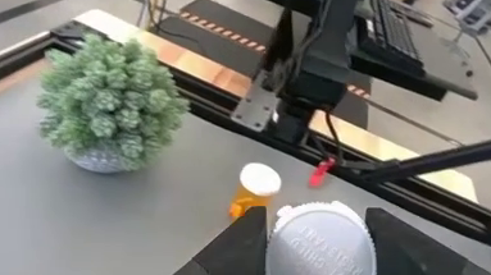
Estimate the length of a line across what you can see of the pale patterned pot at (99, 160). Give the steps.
Real size ~ 5.2 cm
Opposite edges: (72, 161), (119, 161)
Size in pixels = 119 - 72 = 47 px
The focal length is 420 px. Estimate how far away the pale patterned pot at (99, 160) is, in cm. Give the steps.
Depth = focal length * real size / size in pixels = 420 * 5.2 / 47 = 46.5 cm
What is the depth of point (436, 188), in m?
0.662
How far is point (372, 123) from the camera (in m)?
2.597
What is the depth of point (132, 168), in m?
0.435
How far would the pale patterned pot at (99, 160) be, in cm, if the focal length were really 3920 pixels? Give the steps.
Depth = focal length * real size / size in pixels = 3920 * 5.2 / 47 = 433.7 cm
